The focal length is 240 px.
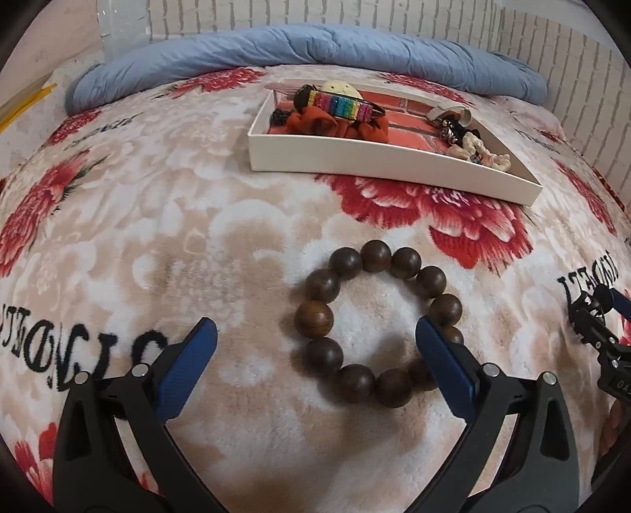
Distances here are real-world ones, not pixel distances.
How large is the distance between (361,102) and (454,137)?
165mm

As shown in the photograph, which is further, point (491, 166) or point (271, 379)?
point (491, 166)

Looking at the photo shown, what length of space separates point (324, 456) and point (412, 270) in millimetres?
110

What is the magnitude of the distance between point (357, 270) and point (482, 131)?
356mm

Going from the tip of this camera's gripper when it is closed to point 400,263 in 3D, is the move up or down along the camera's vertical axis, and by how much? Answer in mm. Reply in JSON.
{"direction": "up", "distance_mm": 27}

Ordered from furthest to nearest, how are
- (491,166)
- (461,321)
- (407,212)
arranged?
(491,166)
(407,212)
(461,321)

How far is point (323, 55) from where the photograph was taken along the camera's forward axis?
1.824 ft

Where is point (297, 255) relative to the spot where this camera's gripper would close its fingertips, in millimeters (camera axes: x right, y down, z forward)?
(-11, -32, 18)

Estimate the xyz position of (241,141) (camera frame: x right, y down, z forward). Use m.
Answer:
(-0.079, -0.118, 0.235)

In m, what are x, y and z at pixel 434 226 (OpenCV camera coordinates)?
(0.092, -0.019, 0.173)

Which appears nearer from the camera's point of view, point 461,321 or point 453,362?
point 453,362

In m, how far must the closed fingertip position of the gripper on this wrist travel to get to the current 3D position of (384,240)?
0.070

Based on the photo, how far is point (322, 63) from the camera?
58.8 centimetres

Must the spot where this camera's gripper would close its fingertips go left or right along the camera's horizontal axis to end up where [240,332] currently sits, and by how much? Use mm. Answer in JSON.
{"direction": "left", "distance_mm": 38}

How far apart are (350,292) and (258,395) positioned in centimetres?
7.4

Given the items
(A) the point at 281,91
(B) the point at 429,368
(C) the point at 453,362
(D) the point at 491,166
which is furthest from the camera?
(A) the point at 281,91

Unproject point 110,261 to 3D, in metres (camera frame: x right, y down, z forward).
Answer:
(-0.151, 0.007, 0.132)

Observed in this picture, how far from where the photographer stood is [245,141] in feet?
0.768

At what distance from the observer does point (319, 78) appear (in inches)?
17.51

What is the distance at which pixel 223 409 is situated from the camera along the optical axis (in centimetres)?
9.0

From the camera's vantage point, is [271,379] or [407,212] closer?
[271,379]

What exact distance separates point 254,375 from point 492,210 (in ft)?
0.834

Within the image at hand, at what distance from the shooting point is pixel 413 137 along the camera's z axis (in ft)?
0.883

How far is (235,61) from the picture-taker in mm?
526

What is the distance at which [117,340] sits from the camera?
100 mm

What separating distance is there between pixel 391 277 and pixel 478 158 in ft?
0.663

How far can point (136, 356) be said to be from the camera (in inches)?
3.83
